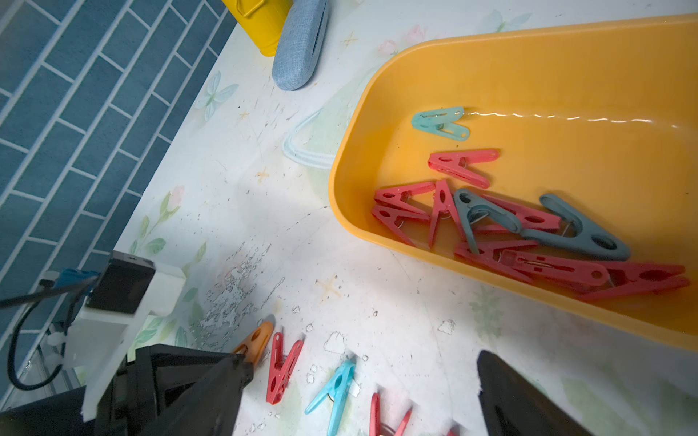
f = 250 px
My fingers vs the red clothespin @ x=452, y=162: how far apart, left to right?
right: 9cm
Would a 5.3cm advance of the TCP along its approach vector fall short of the teal clothespin @ x=338, y=385? Yes or no?
yes
What is the vertical displacement of the red clothespin @ x=452, y=162 from the gripper axis in the tool frame?
up: 4cm
For this image, determine the depth of the red clothespin @ x=452, y=162.
22cm
Tell me whether the teal clothespin @ x=338, y=385 is left or right of the end effector.
left
